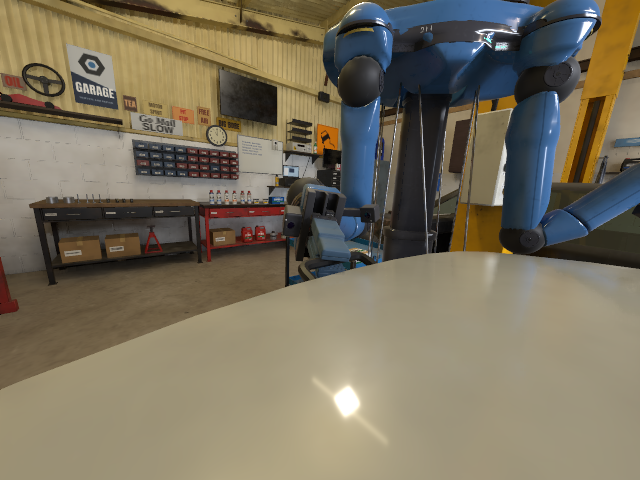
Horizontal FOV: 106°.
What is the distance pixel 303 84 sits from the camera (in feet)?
16.048

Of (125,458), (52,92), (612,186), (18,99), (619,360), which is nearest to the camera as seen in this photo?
(125,458)

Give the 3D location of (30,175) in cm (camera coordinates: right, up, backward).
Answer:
(-342.4, 76.3, -286.7)

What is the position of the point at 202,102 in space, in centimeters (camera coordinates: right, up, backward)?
(-188.5, 220.6, -389.0)

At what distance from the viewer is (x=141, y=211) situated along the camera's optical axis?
306.2 centimetres

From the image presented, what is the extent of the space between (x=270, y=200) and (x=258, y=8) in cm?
319.2

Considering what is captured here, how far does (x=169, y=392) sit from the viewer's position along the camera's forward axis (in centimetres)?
8.5

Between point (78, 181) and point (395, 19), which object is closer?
point (395, 19)

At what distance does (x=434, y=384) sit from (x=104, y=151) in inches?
174.64

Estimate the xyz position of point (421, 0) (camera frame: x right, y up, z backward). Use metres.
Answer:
(1.865, 4.399, -4.453)

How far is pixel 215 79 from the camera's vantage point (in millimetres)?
3927

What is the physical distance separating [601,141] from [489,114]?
10.754ft

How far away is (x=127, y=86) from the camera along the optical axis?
332.3 centimetres

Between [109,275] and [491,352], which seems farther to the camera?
[109,275]

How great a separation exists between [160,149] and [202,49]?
1749 millimetres

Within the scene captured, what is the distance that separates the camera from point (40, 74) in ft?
9.319

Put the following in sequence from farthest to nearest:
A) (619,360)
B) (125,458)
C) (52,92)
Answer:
(52,92), (619,360), (125,458)

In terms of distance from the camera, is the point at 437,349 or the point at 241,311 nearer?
the point at 437,349

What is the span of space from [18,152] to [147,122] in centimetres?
136.9

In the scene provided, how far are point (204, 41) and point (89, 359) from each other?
509.2 cm

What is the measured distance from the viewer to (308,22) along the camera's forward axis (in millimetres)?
4696

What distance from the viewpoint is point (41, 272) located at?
302.8 cm

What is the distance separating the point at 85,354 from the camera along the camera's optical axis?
1.687m
